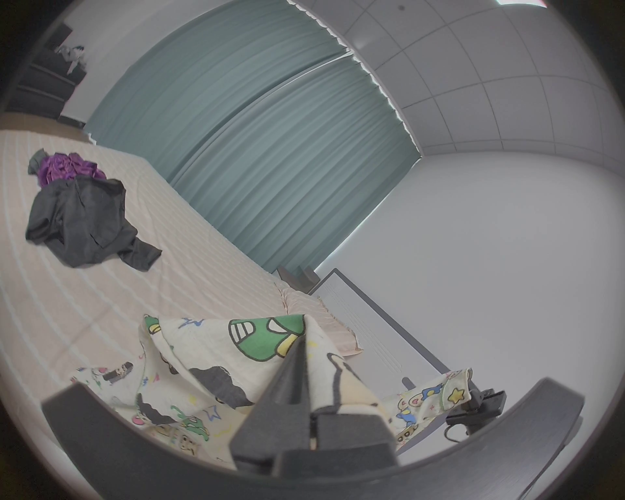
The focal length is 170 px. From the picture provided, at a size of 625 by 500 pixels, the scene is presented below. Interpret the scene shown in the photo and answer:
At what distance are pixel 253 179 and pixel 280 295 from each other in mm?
1106

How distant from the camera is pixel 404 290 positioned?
40.09 inches

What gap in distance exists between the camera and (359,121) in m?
1.60

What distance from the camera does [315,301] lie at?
136.5 centimetres

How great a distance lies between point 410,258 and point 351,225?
93.6 cm

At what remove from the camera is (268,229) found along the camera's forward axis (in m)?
1.70

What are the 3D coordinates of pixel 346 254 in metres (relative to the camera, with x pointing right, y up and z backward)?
(0.368, -0.044, -1.772)

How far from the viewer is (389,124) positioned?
1714mm

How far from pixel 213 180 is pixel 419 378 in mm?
2069

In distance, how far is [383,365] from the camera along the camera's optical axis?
0.77 meters

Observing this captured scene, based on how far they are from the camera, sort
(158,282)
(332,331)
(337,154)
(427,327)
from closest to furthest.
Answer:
(158,282) < (427,327) < (332,331) < (337,154)

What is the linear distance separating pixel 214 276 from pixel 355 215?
1.67 meters

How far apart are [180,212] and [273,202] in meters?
0.90

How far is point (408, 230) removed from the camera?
1.35 meters

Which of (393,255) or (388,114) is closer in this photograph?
(393,255)

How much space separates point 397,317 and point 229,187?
1732 millimetres

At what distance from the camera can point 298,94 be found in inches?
52.14

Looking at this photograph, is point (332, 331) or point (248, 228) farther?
point (248, 228)

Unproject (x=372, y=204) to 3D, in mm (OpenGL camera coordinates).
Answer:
(757, 564, -1987)

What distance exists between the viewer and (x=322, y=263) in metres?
1.97

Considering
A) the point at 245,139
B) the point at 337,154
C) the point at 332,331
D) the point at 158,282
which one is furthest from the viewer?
the point at 337,154

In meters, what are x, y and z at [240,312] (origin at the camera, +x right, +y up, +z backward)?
(-0.312, -0.272, -0.675)

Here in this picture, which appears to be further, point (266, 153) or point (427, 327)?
point (266, 153)
